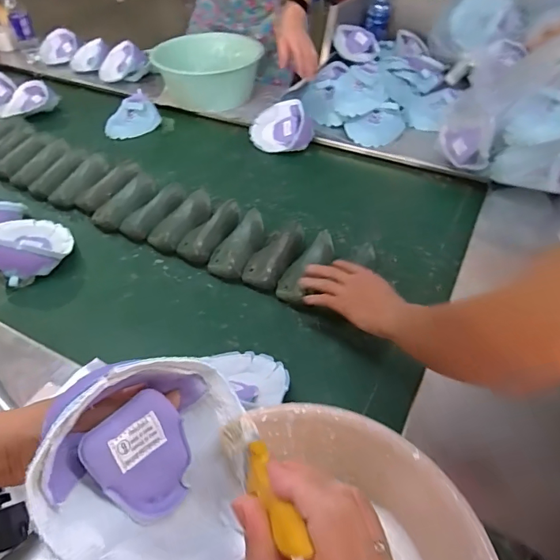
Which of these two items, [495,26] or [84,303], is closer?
[84,303]

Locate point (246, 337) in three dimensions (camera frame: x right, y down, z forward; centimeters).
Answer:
(-5.3, 9.2, 70.0)

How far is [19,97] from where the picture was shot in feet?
4.244

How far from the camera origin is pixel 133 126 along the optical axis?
1214 millimetres

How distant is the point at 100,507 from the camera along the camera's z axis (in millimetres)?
276

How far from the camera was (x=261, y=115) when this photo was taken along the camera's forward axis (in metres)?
1.147

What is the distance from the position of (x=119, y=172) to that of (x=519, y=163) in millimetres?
844

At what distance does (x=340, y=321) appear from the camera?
29.27 inches

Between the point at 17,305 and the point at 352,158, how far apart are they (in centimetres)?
80.5

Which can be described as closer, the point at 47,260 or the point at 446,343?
the point at 446,343

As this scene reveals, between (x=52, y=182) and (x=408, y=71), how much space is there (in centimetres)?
99.0

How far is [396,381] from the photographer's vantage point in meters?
0.624

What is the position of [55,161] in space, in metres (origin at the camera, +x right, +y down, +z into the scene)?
(-0.523, -0.277, 1.016)

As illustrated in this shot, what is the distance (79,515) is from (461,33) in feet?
4.728

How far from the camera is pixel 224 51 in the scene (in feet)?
4.479

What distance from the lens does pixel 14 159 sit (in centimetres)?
104.1

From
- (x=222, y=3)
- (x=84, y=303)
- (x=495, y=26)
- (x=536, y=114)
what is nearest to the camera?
(x=84, y=303)

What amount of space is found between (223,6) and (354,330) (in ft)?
4.439

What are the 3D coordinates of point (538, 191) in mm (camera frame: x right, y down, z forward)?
(544, -186, 917)

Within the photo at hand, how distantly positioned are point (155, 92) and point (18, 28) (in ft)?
2.300

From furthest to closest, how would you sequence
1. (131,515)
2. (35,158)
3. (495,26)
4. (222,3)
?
(222,3)
(495,26)
(35,158)
(131,515)

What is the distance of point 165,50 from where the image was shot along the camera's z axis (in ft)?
4.467

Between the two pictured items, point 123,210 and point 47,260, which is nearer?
point 47,260
